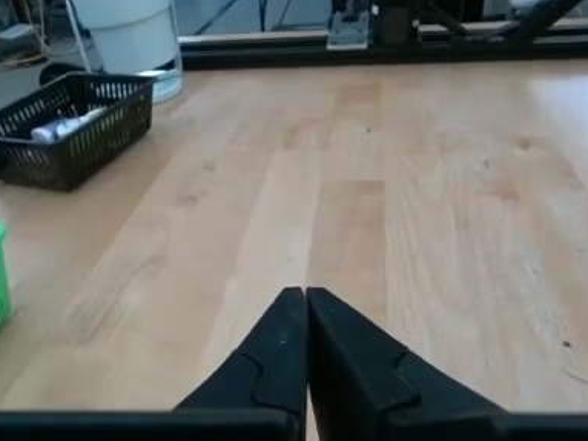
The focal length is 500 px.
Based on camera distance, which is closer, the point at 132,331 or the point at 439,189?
the point at 132,331

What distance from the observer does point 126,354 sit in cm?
25.9

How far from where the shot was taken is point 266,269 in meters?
0.311

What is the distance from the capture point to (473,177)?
39.0 centimetres

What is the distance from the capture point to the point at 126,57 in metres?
0.533

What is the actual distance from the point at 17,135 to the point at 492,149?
1.384ft

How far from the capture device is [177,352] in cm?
25.9

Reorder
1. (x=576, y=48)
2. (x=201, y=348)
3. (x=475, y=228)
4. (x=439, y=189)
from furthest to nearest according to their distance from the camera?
(x=576, y=48) → (x=439, y=189) → (x=475, y=228) → (x=201, y=348)

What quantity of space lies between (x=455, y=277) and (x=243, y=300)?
0.124m

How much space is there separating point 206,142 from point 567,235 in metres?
0.303

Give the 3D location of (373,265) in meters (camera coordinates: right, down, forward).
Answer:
(0.048, 0.027, 0.311)

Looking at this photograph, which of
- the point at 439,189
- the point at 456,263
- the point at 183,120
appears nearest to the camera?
the point at 456,263

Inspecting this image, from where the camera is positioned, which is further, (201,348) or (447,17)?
(447,17)

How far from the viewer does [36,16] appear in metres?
3.785

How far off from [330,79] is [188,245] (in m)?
0.333

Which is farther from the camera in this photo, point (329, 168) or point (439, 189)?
point (329, 168)

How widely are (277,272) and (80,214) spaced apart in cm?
17.4

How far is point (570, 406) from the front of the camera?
0.226m

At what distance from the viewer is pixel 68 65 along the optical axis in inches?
22.71

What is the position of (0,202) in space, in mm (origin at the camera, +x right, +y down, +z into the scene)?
(-247, -16, 398)

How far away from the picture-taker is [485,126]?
459 mm

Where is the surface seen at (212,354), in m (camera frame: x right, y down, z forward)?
(-0.043, 0.070, 0.258)

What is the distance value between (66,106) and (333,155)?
0.289 m
